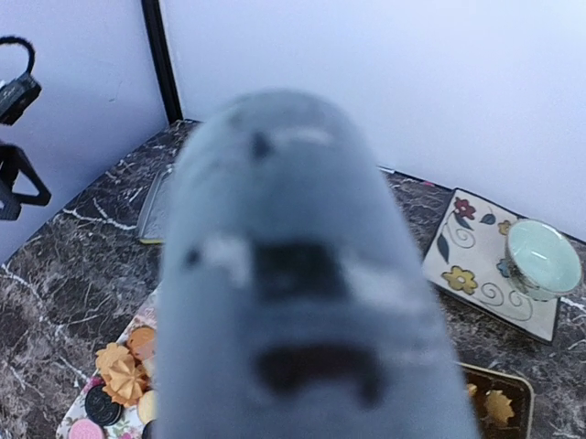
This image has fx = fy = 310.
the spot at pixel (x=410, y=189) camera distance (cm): 49
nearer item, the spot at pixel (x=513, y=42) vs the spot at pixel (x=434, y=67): spot at pixel (x=513, y=42)
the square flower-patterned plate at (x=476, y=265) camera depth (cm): 36
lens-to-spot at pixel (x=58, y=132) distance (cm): 48
